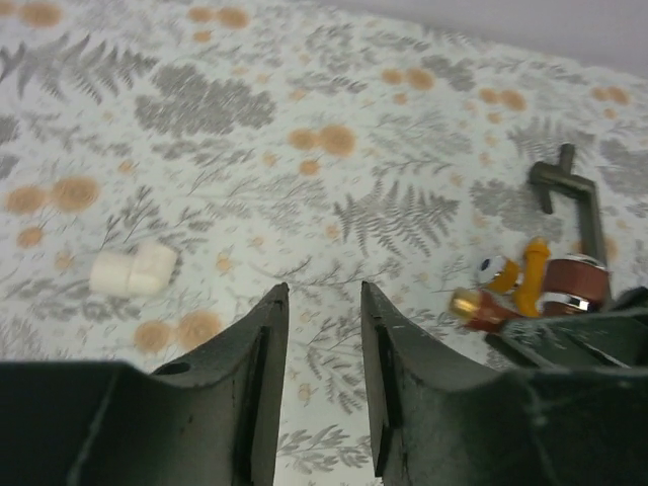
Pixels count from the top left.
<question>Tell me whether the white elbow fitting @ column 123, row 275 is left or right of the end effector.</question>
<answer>Left.</answer>
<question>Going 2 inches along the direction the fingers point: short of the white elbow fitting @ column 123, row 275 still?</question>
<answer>Yes.</answer>
